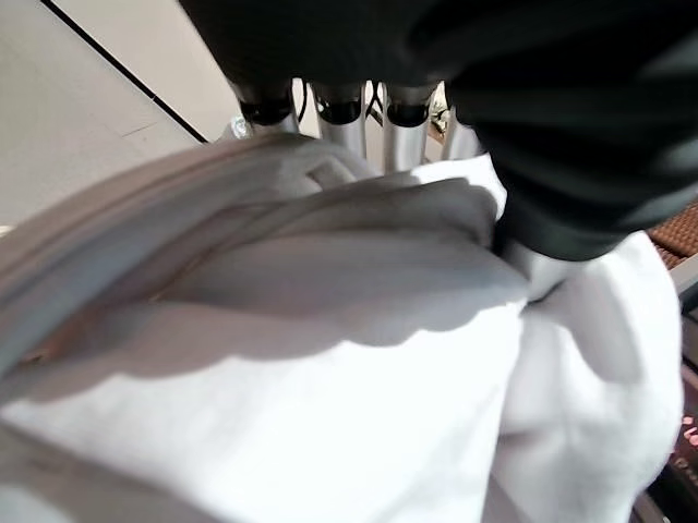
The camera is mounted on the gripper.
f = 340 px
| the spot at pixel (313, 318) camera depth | 8.2cm. |
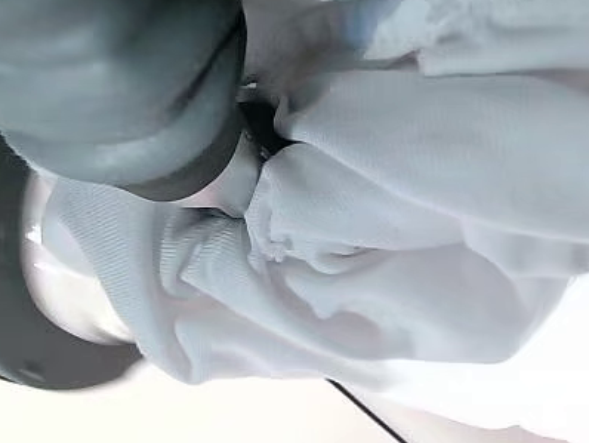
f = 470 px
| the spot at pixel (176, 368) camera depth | 13.2cm. |
